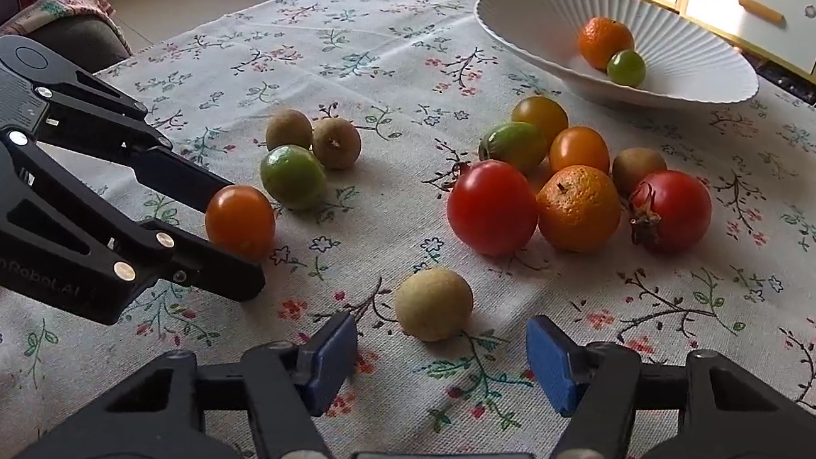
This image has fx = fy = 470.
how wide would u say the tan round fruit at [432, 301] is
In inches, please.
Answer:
1.1 in.
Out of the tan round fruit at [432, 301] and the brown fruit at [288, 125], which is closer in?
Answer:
The tan round fruit.
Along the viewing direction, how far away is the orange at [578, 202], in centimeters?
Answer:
17.8 cm.
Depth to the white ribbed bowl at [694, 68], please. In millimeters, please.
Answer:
305 mm.
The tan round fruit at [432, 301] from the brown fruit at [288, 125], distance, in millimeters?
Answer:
124 mm.
